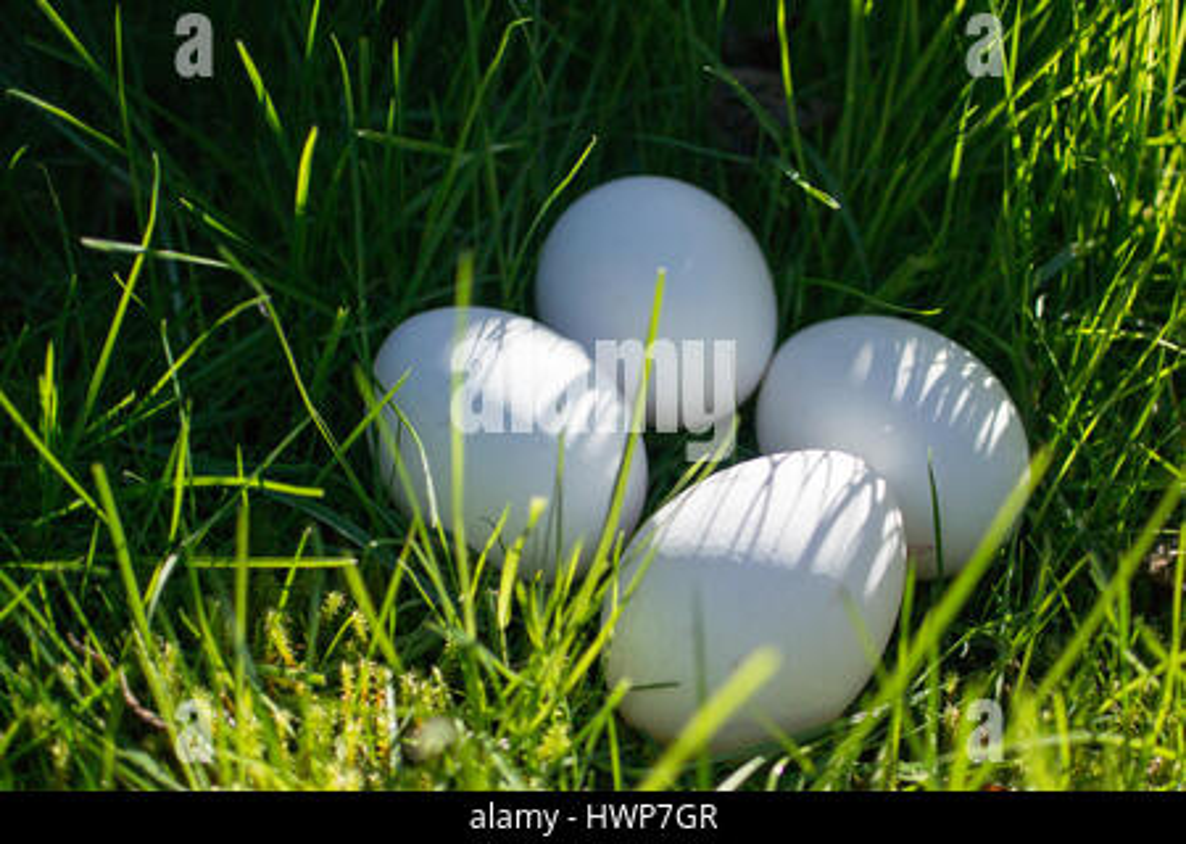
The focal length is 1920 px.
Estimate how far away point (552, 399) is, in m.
0.335
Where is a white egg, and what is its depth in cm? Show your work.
Pixel: (760, 594)
Edge pixels: (620, 710), (889, 491)
Size in pixels = √((889 − 620)² + (710 − 491)²) = 347 px
True size ≈ 5.7 cm
Distance = focal length × true size ÷ size in pixels = 1920 × 5.7 ÷ 347 = 31.5 cm
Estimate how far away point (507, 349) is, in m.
0.340
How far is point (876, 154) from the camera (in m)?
0.385
